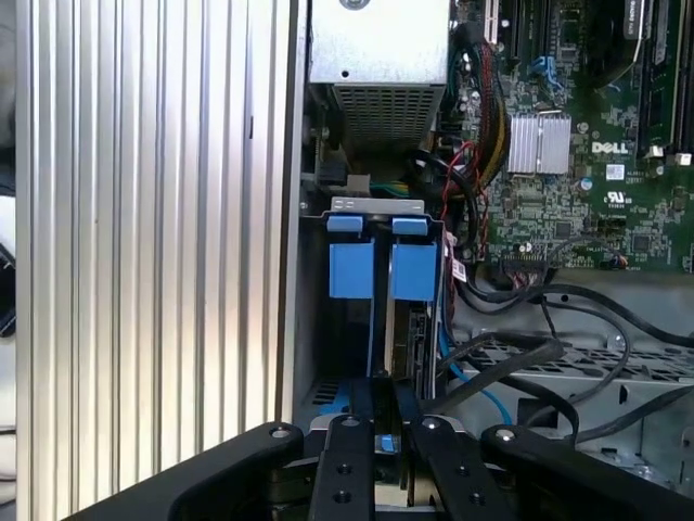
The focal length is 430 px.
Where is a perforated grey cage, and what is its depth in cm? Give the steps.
Position in the image: (380, 53)
Edges: (310, 74), (446, 74)
Size in the image = 446 - 310 = 136 px
Real size ≈ 6.1 cm
Distance = focal length * real size / size in the image = 430 * 6.1 / 136 = 19.3 cm
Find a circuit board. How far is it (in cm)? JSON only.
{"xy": [618, 198], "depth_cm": 32.2}
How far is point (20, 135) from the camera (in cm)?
38.5
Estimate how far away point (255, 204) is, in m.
0.369
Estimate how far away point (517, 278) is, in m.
0.327
